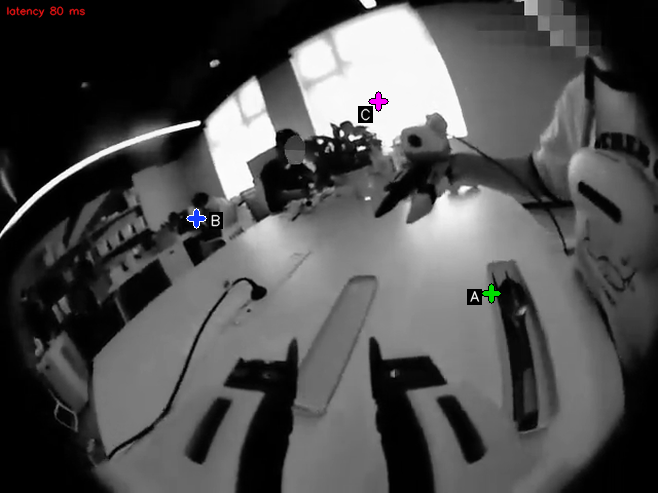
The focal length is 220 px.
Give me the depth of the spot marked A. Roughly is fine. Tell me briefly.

23 centimetres, roughly.

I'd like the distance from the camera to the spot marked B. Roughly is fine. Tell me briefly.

Somewhere near 256 centimetres.

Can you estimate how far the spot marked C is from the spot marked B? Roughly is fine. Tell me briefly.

That's roughly 280 centimetres.

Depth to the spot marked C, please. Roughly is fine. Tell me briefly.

Around 203 centimetres.

